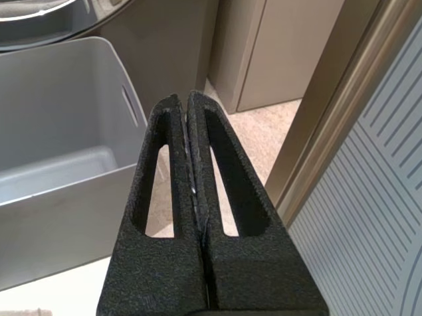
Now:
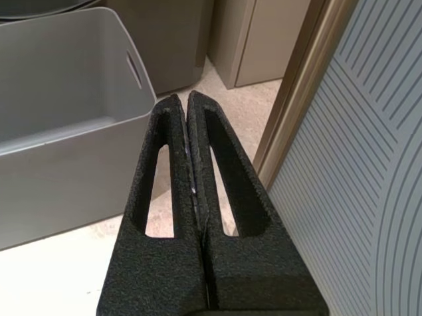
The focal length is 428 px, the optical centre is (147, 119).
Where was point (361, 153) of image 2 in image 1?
[381, 215]
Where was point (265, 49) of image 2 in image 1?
[268, 73]
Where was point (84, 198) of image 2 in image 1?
[79, 241]
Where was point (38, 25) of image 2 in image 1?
[28, 56]
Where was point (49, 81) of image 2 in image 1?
[41, 111]
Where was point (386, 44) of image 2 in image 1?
[414, 105]
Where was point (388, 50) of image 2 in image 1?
[416, 111]
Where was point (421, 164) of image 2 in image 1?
out of view
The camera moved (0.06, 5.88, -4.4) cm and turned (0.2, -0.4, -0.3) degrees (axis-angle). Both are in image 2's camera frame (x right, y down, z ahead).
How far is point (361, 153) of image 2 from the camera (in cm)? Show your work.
In image 1: (381, 215)
Lens distortion: small
With the camera's turn undone = (381, 215) rotated by (-0.2, 0.4, 0.3) degrees = (385, 218)
Parallax in y = 218 - 153 = 65 px
Pixels from centre = 218 - 119 = 99 px
Depth = (focal length * move down - pixels from centre * move ahead) / parallax = (428 * 5.88 - 99 * (-4.4)) / 65 = (2516.64 - (-435.6)) / 65 = 2952.24 / 65 = 45.4 cm
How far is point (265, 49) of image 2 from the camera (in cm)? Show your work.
In image 1: (268, 73)
Lens distortion: small
With the camera's turn undone = (268, 73) rotated by (-0.2, 0.4, 0.3) degrees = (271, 75)
Parallax in y = 75 - 49 = 26 px
Pixels from centre = 75 - 119 = -44 px
Depth = (focal length * move down - pixels from centre * move ahead) / parallax = (428 * 5.88 - (-44) * (-4.4)) / 26 = (2516.64 - 193.6) / 26 = 2323.04 / 26 = 89.3 cm
